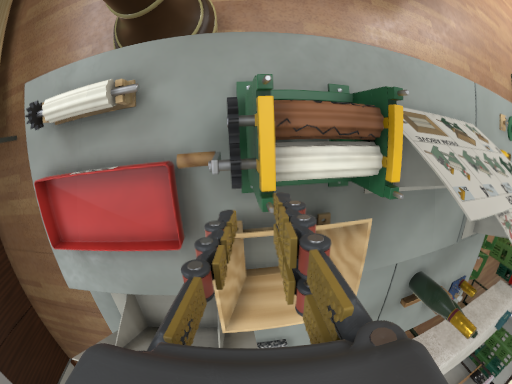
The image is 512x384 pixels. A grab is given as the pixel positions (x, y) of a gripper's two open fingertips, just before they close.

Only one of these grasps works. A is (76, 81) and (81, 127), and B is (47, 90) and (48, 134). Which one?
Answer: A

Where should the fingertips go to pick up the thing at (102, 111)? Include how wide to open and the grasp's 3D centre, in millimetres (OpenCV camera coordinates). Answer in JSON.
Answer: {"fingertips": [[84, 84], [86, 119]], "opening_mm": 65, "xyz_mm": [-299, -157, 299]}

